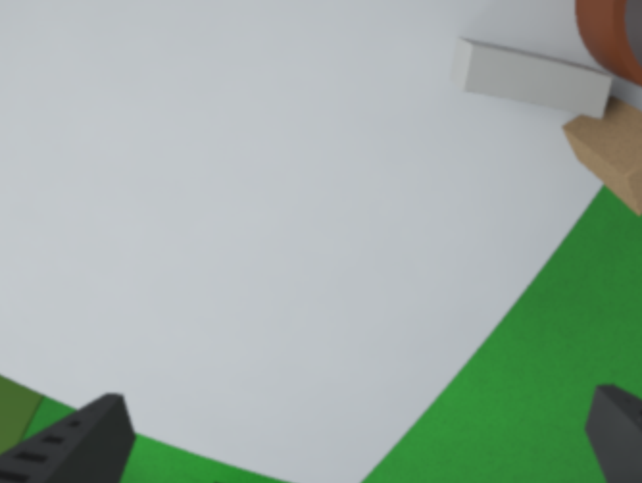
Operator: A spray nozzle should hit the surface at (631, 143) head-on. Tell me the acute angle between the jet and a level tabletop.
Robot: 0°
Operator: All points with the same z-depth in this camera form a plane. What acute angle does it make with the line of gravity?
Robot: 61°
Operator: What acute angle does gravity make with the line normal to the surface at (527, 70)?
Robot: 0°
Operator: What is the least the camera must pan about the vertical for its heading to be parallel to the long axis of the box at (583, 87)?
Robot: 88°
